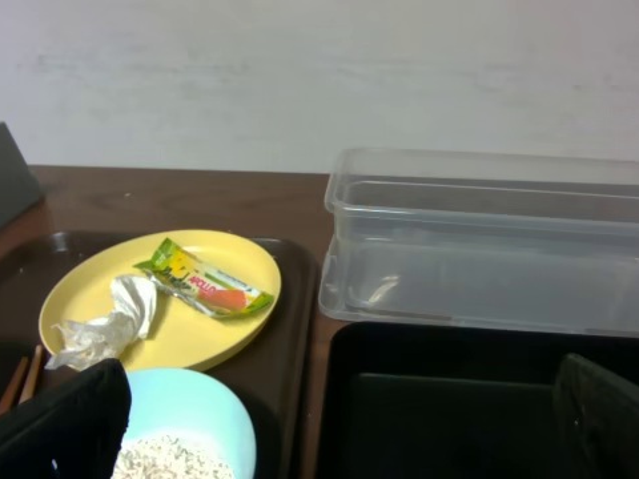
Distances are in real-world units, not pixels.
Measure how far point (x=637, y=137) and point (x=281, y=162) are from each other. 48.4 centimeters.
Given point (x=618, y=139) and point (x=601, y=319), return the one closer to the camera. Point (x=601, y=319).
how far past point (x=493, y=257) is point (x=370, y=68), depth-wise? 21.6 centimeters.
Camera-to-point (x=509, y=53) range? 52.3 centimeters.
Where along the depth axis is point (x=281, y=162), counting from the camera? 61.8 centimeters.
